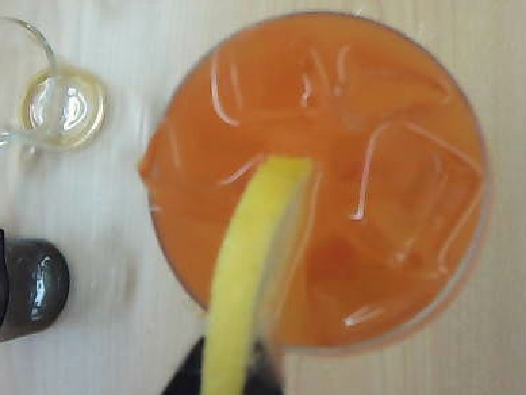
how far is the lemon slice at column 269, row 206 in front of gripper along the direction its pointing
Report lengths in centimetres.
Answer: 1.1 centimetres.
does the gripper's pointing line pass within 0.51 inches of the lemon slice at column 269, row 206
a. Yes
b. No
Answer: b
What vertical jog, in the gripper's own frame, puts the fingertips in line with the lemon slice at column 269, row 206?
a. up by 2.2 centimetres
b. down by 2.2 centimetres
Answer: a
